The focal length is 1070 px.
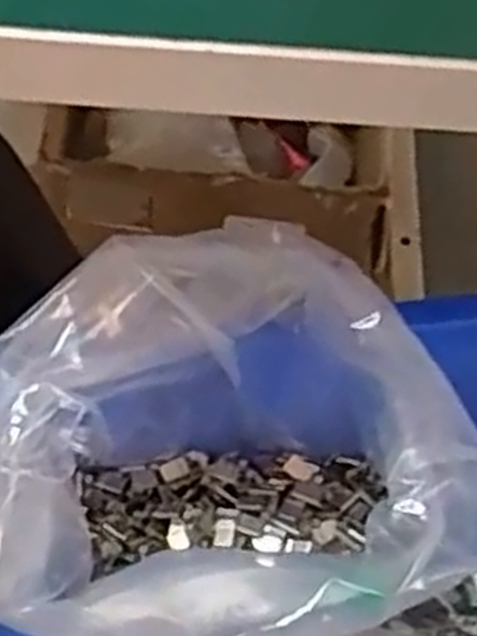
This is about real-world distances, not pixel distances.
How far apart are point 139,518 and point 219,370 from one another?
0.080 m

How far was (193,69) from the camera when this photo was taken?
0.264 metres

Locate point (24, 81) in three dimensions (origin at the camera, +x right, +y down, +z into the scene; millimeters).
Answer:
(-52, -57, 271)

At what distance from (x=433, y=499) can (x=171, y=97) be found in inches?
5.61

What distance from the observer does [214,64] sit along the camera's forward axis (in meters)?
0.263

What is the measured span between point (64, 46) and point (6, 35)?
0.53 inches

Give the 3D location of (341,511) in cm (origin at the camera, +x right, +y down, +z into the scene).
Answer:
(3.9, 7.4, 40.2)

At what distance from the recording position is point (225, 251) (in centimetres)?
33.0

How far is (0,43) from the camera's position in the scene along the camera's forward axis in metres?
0.261

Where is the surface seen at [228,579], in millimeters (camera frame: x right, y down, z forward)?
(-3, 79, 319)

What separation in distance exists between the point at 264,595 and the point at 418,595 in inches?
1.98

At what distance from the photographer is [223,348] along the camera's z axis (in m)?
0.347

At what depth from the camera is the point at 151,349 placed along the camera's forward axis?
334 millimetres

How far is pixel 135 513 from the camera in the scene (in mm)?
399

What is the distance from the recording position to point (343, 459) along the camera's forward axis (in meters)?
0.412

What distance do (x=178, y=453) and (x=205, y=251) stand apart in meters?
0.109

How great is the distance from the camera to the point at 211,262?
0.333 metres
